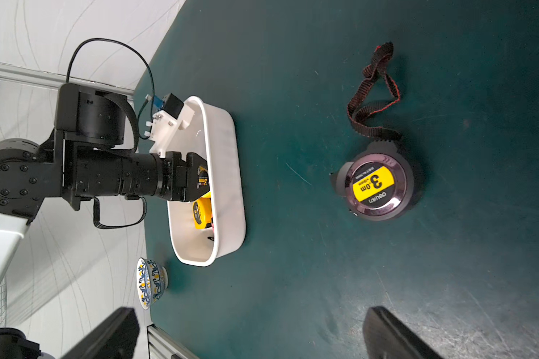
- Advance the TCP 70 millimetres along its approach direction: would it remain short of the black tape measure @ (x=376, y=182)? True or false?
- true
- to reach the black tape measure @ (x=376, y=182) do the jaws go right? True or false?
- true
